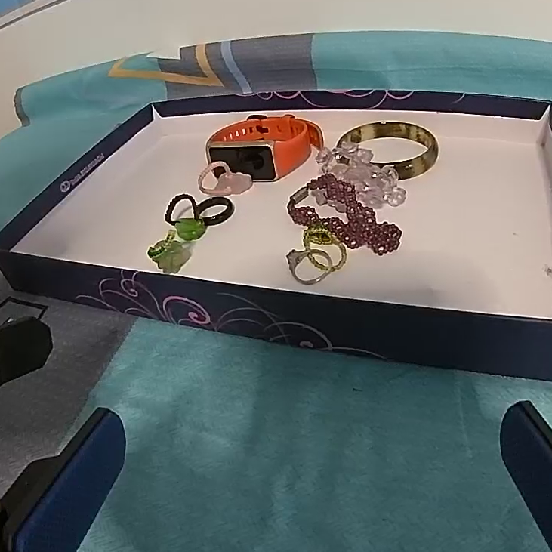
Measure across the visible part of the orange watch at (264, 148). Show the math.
Physical size ≈ 6.9 cm
Endpoints: (206, 148), (318, 148)
Size in the image = 318 - 206 = 112 px
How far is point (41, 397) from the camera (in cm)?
17.6
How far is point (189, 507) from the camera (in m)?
0.135
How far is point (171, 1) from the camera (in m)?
0.389
